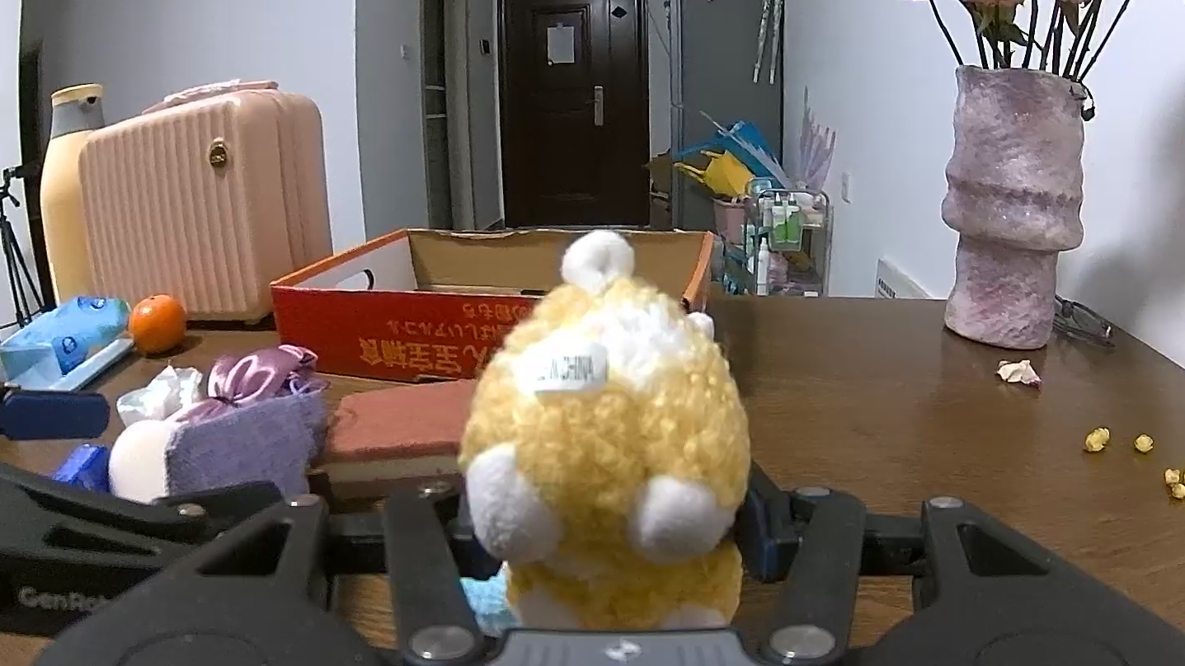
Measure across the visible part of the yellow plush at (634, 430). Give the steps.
True span ≈ 4.7 cm
Opposite edges: (466, 430), (746, 430)
Span in the image = 746 − 466 = 280 px
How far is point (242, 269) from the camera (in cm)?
52.0
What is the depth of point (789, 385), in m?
0.425
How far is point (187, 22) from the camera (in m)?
2.419
